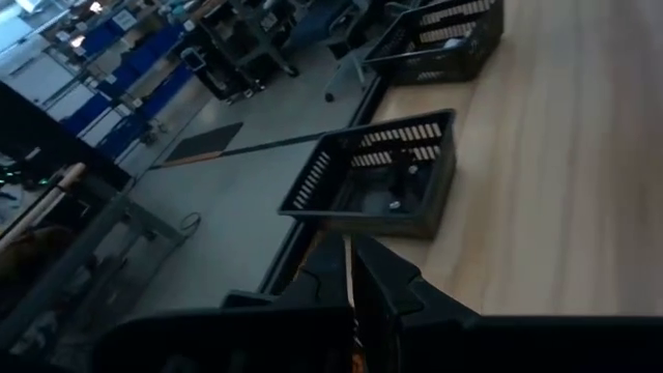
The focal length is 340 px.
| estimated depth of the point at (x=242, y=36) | 12 ft |
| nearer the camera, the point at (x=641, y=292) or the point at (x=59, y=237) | the point at (x=641, y=292) |
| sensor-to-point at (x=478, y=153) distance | 1 ft |
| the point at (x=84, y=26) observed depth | 13 ft |
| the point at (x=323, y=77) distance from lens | 10 ft |
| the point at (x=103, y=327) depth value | 7 ft |
